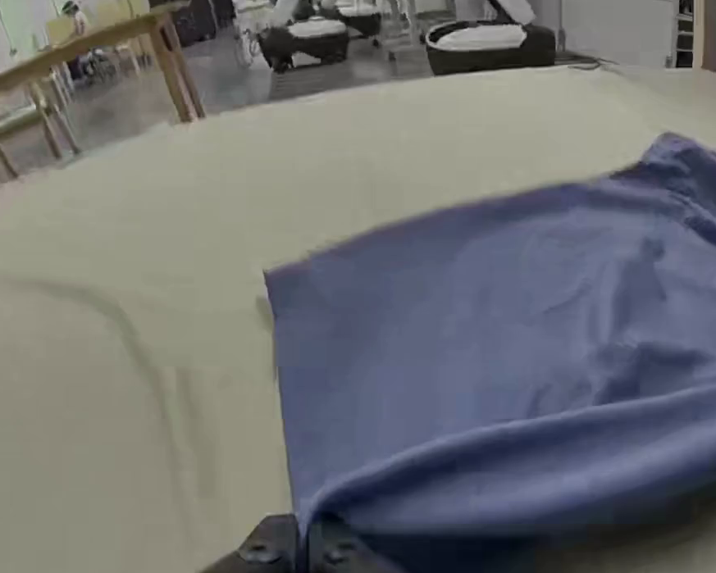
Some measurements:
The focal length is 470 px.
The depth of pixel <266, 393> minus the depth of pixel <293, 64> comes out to -3.09 metres.
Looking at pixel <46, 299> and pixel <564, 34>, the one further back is pixel <564, 34>.
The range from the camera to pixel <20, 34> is 5.03 metres.
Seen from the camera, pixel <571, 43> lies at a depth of 2.89 metres.
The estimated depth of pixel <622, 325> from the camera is 0.31 metres.
